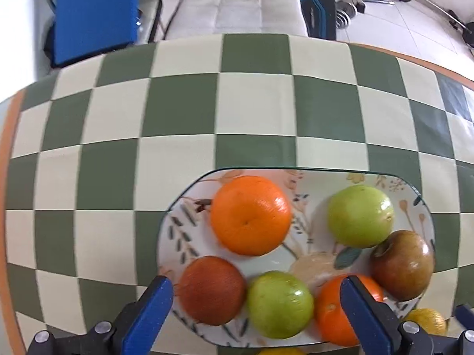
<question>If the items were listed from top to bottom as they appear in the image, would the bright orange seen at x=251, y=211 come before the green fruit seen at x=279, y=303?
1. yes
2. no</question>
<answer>1. yes</answer>
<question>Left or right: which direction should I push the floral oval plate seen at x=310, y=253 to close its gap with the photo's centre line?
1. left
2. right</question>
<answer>1. left</answer>
